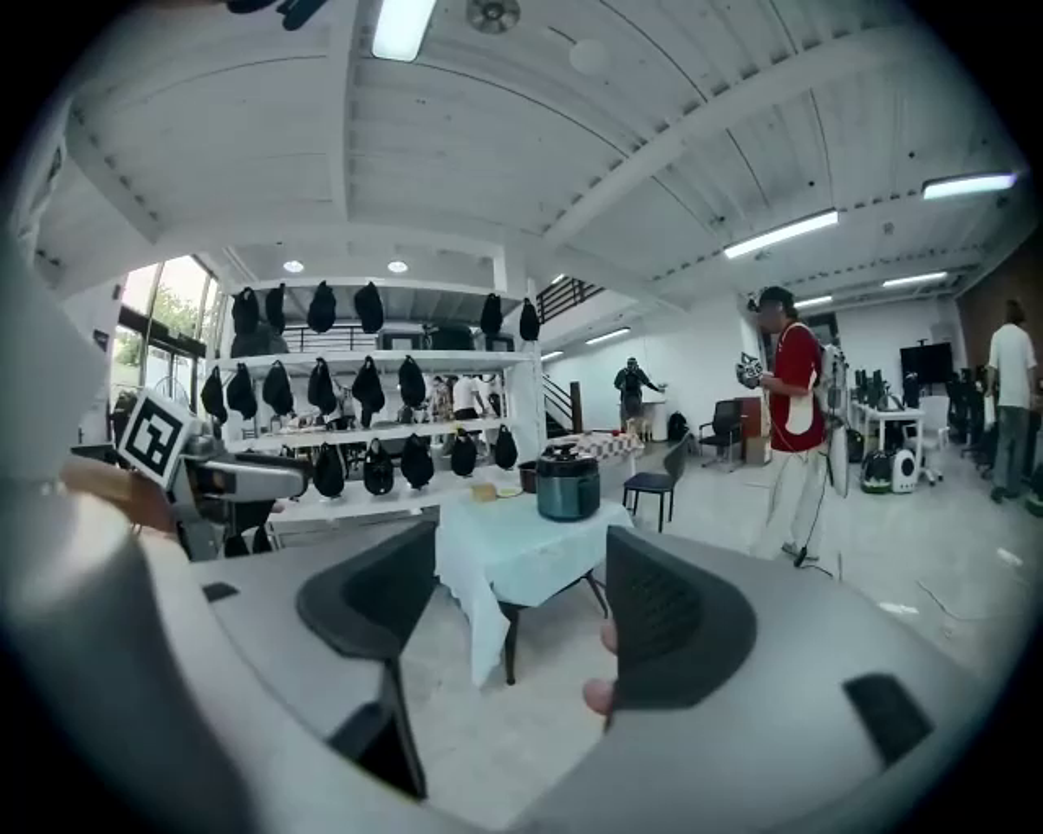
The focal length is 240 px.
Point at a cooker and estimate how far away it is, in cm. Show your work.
Location: (569, 487)
Edge pixels: (535, 482), (598, 482)
Span in pixels = 598 − 535 = 63 px
Actual span ≈ 23.9 cm
Distance = focal length × actual span ÷ span in pixels = 240 × 23.9 ÷ 63 = 91.0 cm
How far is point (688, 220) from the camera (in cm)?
186.8
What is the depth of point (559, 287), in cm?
527.1
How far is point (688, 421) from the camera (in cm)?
404.7
